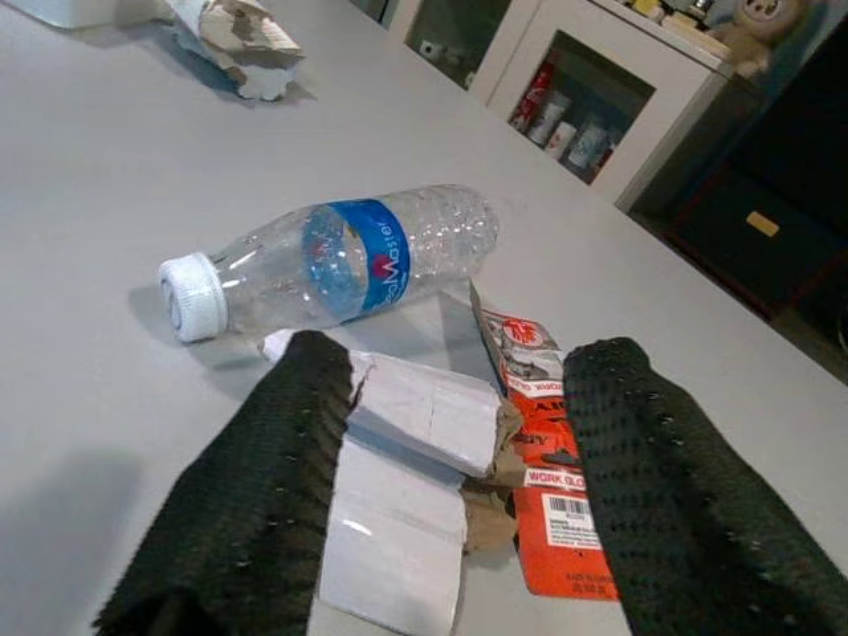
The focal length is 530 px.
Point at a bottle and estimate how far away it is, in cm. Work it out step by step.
Position in the image: (331, 264)
Endpoints: (312, 206), (350, 318)
Apparent size = √((350 − 312)² + (318 − 206)²) = 118 px
Real size ≈ 4.9 cm
Distance from the camera = focal length × real size ÷ apparent size = 530 × 4.9 ÷ 118 = 22.0 cm
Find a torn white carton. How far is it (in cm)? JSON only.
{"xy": [437, 411], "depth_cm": 18.9}
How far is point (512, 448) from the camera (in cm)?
20.5
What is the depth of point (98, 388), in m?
0.169
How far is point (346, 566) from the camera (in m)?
0.156
